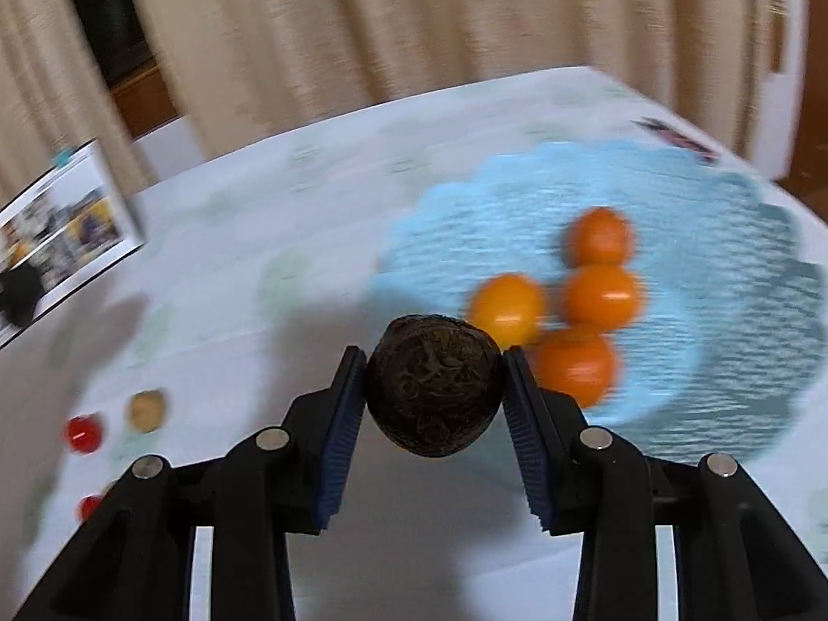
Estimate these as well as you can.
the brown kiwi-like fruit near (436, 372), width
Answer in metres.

Around 0.037 m

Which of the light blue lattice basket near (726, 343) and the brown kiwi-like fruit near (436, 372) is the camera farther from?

The light blue lattice basket

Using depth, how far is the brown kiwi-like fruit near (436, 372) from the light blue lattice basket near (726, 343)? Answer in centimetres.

Around 16.0 cm

